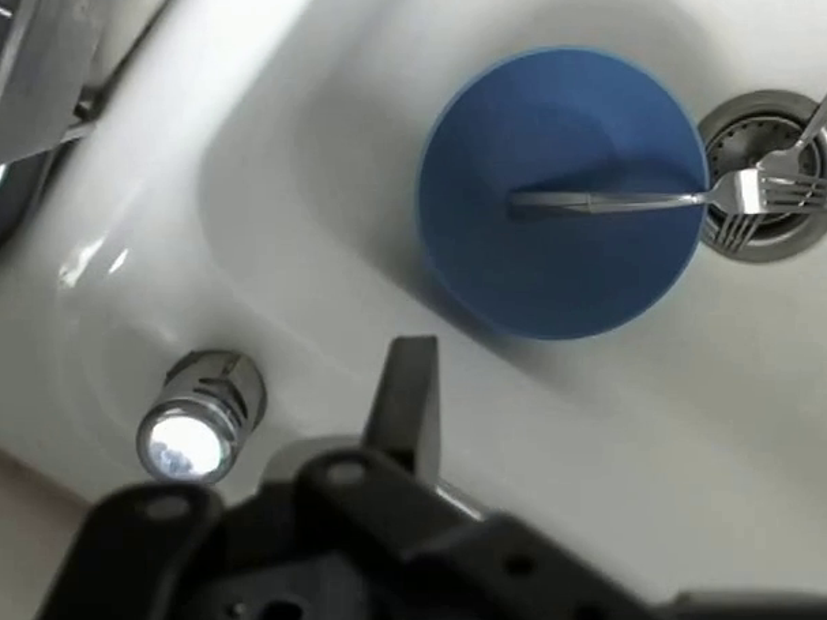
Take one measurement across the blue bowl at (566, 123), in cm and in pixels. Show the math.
True size ≈ 17.5 cm
Edge pixels: (562, 48), (562, 338)
Apparent size = 338 − 48 = 290 px
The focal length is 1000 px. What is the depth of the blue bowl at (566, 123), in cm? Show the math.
Depth = focal length × true size ÷ apparent size = 1000 × 17.5 ÷ 290 = 60.3 cm
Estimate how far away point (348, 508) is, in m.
0.11
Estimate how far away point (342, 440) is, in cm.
46.7
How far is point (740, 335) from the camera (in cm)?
67.6
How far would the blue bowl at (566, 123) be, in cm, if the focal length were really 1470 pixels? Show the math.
Depth = focal length × true size ÷ apparent size = 1470 × 17.5 ÷ 290 = 88.7 cm
